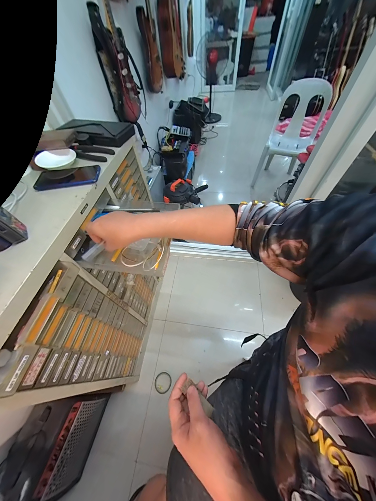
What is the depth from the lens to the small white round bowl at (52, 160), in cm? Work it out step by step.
Edges: (34, 161), (76, 157)
Actual size across the view ~ 12.5 cm
Apparent size = sqrt((76 - 34)**2 + (161 - 157)**2) = 42 px
Focal length ~ 170 px
Distance from the camera = focal length * actual size / apparent size = 170 * 12.5 / 42 = 50.6 cm
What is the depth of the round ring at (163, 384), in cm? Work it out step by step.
Edges: (163, 371), (163, 394)
Actual size across the view ~ 12.1 cm
Apparent size = 394 - 371 = 23 px
Distance from the camera = focal length * actual size / apparent size = 170 * 12.1 / 23 = 89.4 cm
